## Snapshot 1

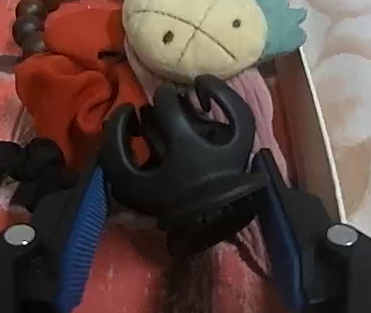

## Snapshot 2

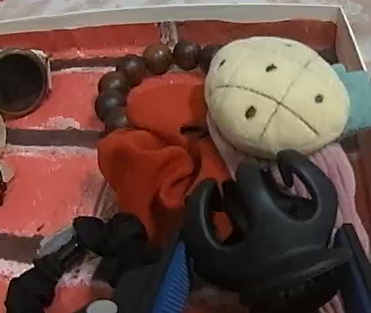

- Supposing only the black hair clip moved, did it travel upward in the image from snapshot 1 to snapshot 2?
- No.
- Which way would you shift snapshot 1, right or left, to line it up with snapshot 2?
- Right.
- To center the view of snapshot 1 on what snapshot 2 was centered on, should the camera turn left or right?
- Left.
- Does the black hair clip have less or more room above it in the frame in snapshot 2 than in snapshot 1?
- More.
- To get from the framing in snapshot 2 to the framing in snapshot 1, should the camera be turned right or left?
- Right.
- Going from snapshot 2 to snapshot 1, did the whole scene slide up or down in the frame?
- Up.
